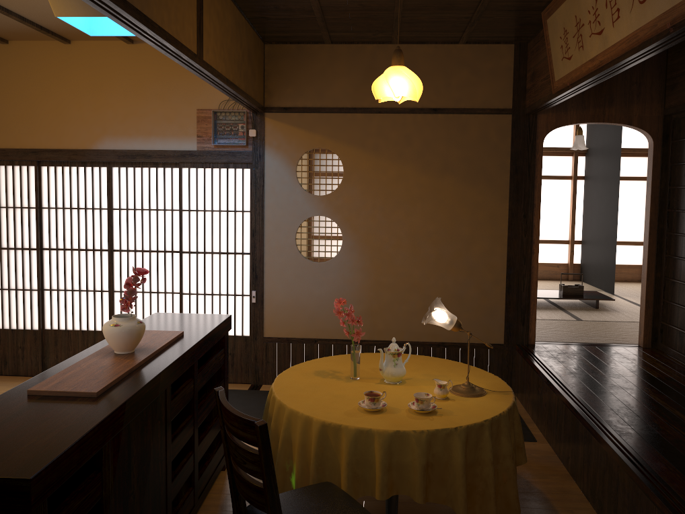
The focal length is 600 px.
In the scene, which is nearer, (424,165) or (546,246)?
(424,165)

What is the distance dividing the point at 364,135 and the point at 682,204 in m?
2.67

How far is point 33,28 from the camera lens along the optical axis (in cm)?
475

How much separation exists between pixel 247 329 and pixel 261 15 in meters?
3.92

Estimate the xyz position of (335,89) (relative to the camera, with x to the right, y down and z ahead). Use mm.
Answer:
(-61, -1462, 5151)

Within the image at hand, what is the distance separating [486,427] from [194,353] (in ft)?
4.79

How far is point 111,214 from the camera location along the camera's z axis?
17.8ft

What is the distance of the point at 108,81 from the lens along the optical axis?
5.26m

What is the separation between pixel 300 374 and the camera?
3.47m

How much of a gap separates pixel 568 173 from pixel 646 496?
11.6m

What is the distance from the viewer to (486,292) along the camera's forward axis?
17.3 feet

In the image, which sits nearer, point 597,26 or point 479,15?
point 597,26

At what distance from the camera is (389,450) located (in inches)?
105

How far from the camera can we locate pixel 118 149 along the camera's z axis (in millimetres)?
5308

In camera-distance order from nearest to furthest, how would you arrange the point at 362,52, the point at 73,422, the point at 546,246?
1. the point at 73,422
2. the point at 362,52
3. the point at 546,246

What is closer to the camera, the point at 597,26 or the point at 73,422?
the point at 73,422

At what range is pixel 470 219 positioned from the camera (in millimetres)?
5199

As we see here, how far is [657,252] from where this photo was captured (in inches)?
202

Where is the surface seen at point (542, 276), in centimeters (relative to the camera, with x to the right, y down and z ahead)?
(314, 30, 940)

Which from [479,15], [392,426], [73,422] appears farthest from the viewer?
[479,15]

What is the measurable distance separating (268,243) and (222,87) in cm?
171

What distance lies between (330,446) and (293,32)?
340cm

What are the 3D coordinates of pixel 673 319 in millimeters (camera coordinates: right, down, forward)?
(2745, 520, 4962)
